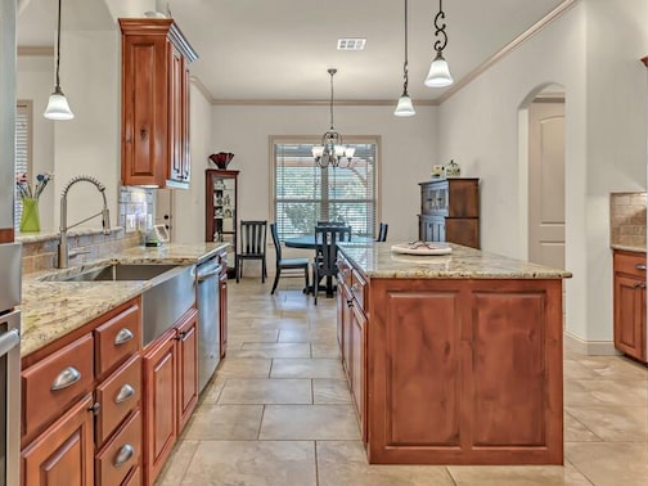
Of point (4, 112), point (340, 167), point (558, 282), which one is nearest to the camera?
point (4, 112)

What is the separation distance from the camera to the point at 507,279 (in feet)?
7.29

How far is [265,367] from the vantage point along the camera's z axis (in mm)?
3678

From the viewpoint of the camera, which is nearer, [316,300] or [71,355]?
[71,355]

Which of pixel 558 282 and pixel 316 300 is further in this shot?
pixel 316 300

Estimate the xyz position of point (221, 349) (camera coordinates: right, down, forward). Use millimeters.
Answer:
(-755, 782, 3721)

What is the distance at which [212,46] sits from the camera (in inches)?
221

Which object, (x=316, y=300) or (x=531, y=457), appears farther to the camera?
(x=316, y=300)

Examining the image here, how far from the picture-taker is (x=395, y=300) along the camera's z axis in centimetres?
224

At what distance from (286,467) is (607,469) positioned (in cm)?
141

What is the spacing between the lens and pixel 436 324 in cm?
224

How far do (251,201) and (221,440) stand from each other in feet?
19.9

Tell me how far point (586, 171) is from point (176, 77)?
3186mm

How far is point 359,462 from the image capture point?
2.29 metres

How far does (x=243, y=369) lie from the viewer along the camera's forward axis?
3.61m

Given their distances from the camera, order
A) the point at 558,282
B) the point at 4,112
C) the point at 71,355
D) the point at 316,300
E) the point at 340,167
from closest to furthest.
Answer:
the point at 4,112, the point at 71,355, the point at 558,282, the point at 316,300, the point at 340,167

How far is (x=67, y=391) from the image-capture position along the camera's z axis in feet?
4.00

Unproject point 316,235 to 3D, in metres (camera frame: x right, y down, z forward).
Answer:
(-0.09, -0.09, 6.39)

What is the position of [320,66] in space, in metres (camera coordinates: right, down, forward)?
(-0.04, -2.21, 6.37)

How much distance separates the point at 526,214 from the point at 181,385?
4.26 metres

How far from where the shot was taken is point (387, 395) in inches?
88.1

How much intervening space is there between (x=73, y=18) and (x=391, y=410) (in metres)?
3.00

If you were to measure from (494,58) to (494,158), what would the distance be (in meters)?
1.17
